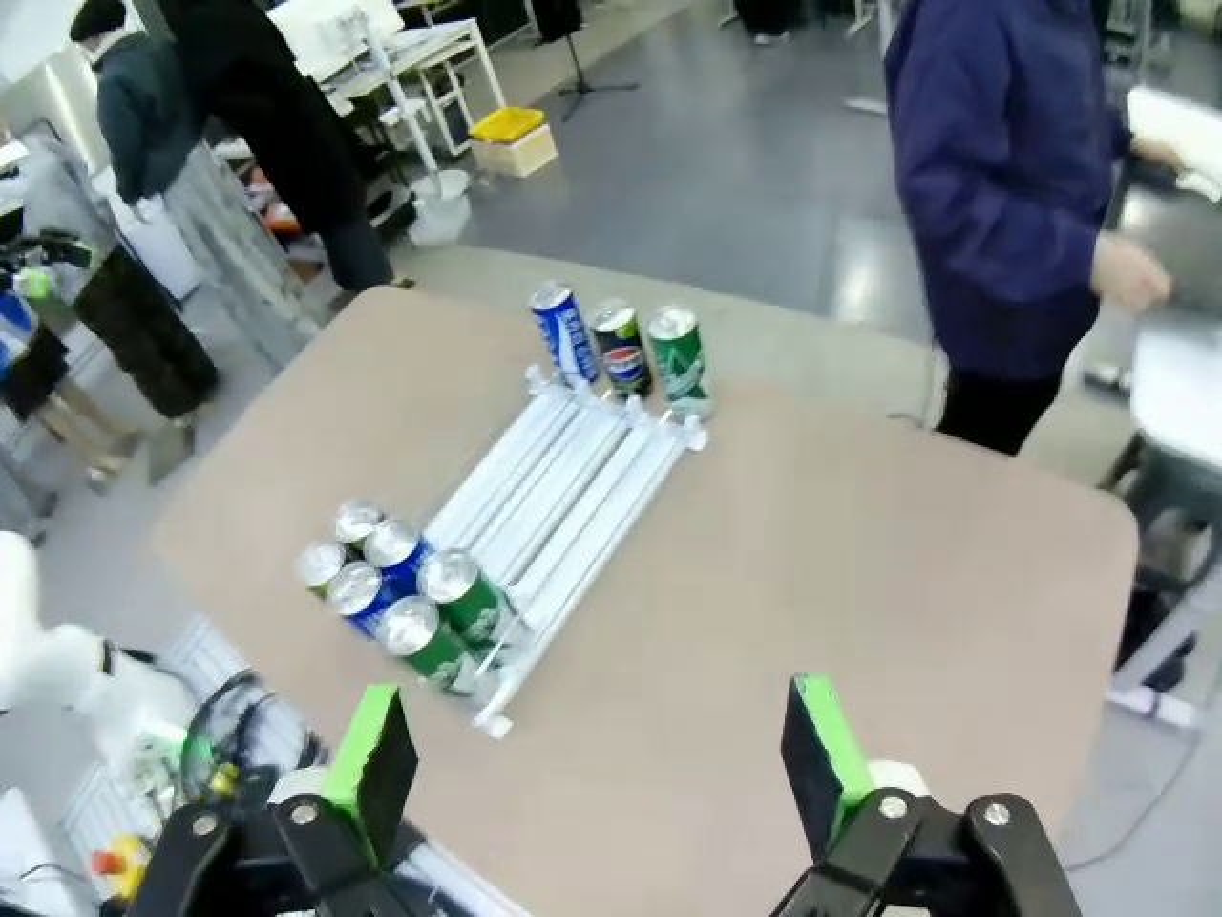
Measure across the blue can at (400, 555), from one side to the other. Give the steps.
True size: about 4.8 cm
Edges: (381, 575), (421, 535)
Size in the image = sqrt((421 - 381)^2 + (575 - 535)^2) = 57 px
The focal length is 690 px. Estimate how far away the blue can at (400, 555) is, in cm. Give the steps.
Depth = focal length * true size / size in the image = 690 * 4.8 / 57 = 58.1 cm
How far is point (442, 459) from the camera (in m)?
0.832
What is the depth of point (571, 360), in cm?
81.4
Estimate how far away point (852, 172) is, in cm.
256.3
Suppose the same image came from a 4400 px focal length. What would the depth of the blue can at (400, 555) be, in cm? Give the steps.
Depth = focal length * true size / size in the image = 4400 * 4.8 / 57 = 370.5 cm
